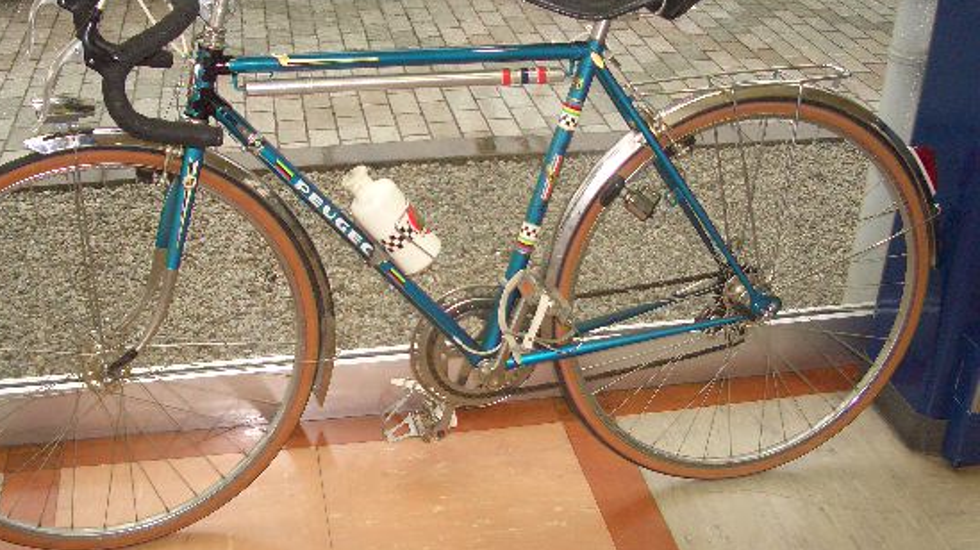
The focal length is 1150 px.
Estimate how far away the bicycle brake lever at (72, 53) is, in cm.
141.7
